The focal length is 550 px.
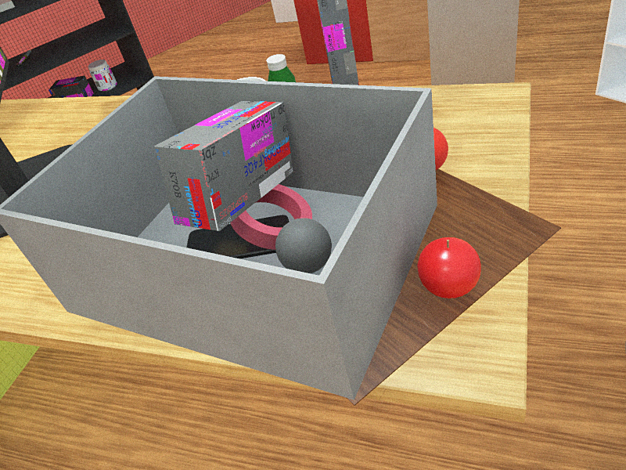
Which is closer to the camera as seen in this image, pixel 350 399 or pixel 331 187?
pixel 350 399

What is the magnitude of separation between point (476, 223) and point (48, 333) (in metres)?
0.553

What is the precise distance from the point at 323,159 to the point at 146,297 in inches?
11.91

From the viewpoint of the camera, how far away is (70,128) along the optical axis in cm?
109.9

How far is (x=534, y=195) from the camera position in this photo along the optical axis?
1.711 m

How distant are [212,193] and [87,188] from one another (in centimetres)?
20.6

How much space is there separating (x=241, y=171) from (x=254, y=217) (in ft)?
0.475

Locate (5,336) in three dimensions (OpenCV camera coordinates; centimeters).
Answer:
(-40.2, 13.3, 71.7)

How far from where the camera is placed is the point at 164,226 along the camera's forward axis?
79.4 centimetres

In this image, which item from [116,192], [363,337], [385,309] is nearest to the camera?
[363,337]

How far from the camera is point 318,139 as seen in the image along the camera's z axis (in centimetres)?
72.2

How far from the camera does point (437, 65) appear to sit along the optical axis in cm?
215.1

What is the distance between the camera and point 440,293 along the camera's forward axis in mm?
581

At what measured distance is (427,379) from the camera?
0.539 m

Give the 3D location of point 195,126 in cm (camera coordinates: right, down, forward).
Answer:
(-13.8, -12.7, 64.3)

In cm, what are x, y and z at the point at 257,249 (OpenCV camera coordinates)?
(-7.2, 1.9, 70.8)

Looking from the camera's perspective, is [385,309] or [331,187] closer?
[385,309]

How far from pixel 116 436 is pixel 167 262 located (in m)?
1.039

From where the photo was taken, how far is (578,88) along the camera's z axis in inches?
82.74

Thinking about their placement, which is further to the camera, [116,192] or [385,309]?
[116,192]

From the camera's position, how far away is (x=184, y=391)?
142.1 centimetres

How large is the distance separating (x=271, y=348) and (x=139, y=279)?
151mm

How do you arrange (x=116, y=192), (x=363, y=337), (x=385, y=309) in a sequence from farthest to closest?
(x=116, y=192) → (x=385, y=309) → (x=363, y=337)
